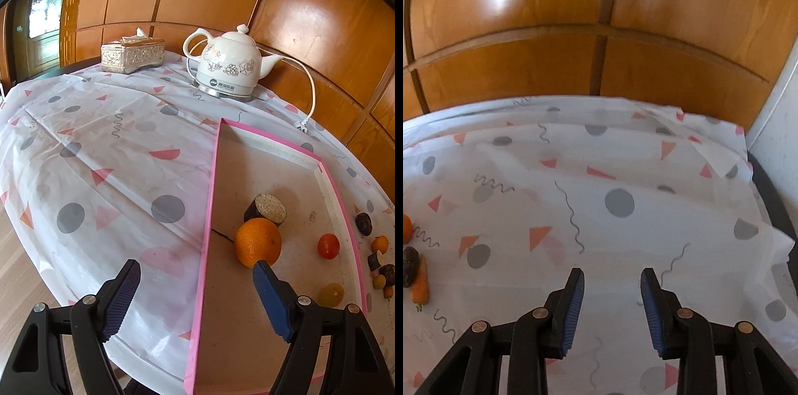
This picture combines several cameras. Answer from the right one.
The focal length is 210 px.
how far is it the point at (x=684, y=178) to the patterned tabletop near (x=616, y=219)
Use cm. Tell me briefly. About 12.7 cm.
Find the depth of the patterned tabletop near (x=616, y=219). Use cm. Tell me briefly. Somewhere near 21.1 cm.
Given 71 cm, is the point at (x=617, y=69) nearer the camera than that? Yep
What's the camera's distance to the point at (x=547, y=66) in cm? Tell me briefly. Maybe 30.0 cm.
